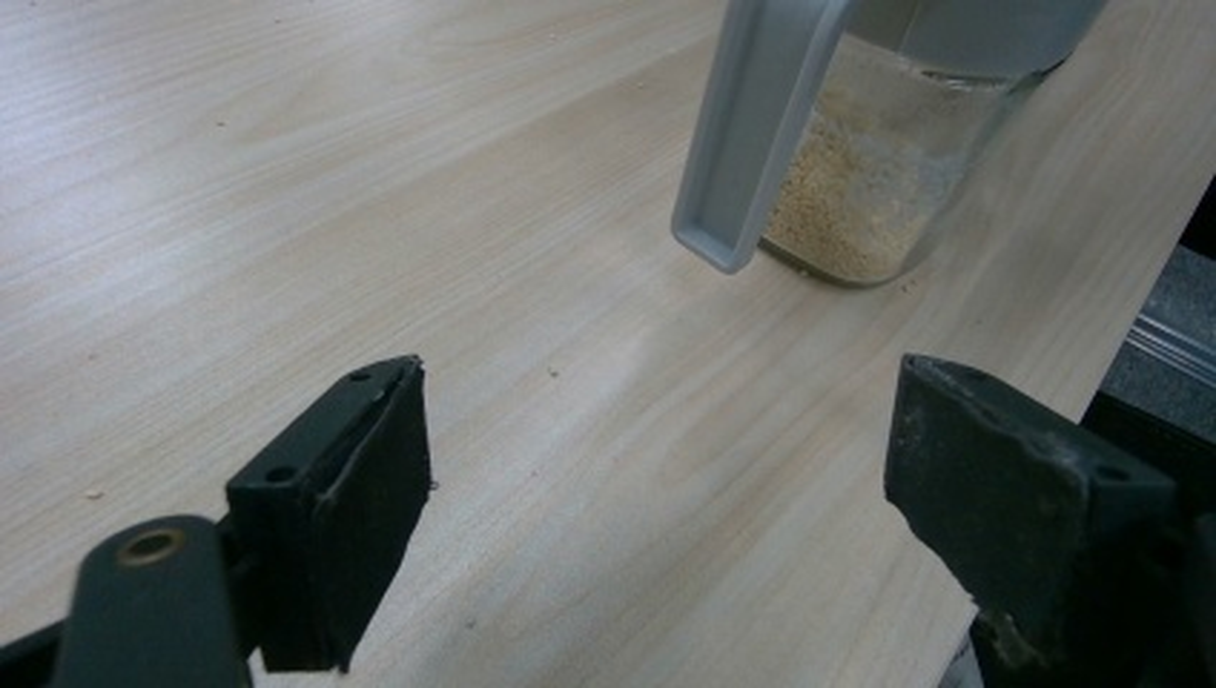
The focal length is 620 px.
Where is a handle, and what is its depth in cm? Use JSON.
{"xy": [778, 38], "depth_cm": 11.8}
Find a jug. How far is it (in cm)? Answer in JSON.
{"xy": [833, 150], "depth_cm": 15.4}
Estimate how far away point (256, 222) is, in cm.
18.1
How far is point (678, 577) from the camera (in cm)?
13.0
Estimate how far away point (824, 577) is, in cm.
13.2
